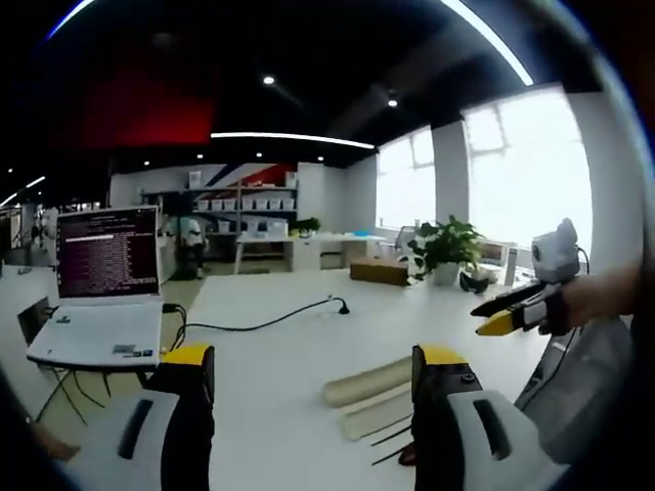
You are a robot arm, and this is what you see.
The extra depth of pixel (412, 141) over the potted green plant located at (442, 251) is 2.58 meters.
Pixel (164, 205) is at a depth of 3.31 meters.
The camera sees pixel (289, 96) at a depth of 2.91 meters.
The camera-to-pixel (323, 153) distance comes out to 6.03 meters.
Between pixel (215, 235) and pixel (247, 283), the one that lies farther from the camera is pixel (215, 235).
